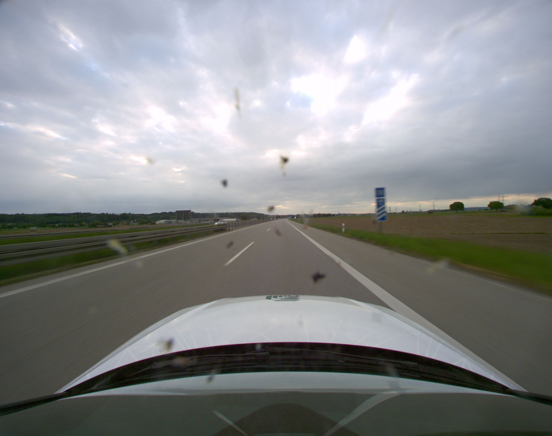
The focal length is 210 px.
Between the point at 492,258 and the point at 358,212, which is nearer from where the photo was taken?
the point at 492,258

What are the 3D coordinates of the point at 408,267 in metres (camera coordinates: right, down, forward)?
(3.85, 1.50, 6.16)

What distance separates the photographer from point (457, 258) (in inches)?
256

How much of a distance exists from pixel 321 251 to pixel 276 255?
7.15 ft

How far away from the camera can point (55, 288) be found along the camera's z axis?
4560 mm

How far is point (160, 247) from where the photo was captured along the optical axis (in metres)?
11.3

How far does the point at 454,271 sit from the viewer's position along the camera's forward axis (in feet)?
18.4

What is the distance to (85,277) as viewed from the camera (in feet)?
18.0

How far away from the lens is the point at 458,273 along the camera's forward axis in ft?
18.0

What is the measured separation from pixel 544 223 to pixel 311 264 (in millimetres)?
57639

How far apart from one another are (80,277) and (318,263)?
674 cm

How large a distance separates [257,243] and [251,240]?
1850mm

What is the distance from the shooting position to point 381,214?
13548mm

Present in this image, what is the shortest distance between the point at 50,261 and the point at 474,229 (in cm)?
4936

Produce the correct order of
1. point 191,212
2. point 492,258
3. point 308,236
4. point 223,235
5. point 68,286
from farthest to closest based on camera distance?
point 191,212 → point 223,235 → point 308,236 → point 492,258 → point 68,286

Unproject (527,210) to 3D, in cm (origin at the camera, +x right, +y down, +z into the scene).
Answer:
(8398, -214, 7001)

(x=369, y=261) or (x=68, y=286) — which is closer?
(x=68, y=286)

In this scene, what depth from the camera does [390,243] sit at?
10.2m

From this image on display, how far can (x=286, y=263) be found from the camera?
22.5 ft

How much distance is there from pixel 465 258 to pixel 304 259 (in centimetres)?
496

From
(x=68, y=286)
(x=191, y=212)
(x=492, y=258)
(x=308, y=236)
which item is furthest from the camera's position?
(x=191, y=212)

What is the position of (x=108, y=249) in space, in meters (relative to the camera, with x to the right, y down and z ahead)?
(-7.66, 1.46, 9.22)

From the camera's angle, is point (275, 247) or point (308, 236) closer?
point (275, 247)
